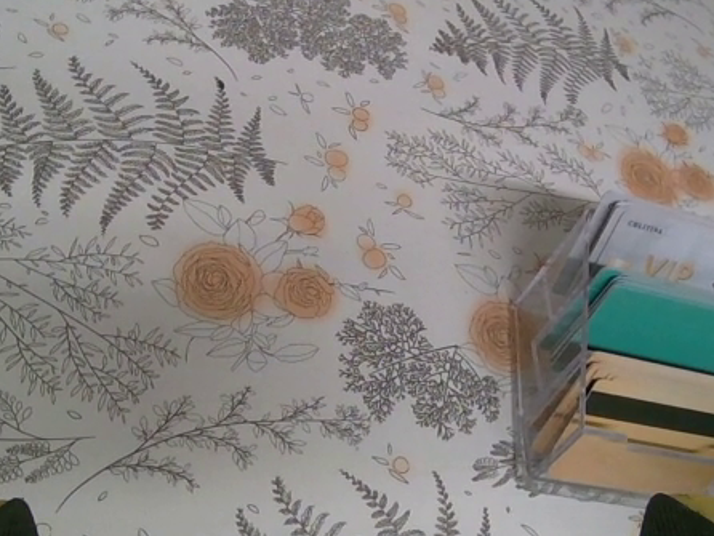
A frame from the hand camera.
* **the spot at pixel (250, 336) camera distance (cm):** 27.6
* **distance from camera to the spot at pixel (660, 458) (cm):** 28.0
* **point-to-point distance the spot at pixel (660, 458)–the spot at pixel (58, 431) (cm):** 25.7
* **the spot at pixel (58, 431) depth (from camera) (cm):** 23.3
* **closest between the spot at pixel (593, 357) and the spot at pixel (517, 258):** spot at pixel (593, 357)
* **camera-to-spot at pixel (450, 69) distance (cm):** 40.0
* **the spot at pixel (442, 223) distance from viewpoint (cm):** 34.2
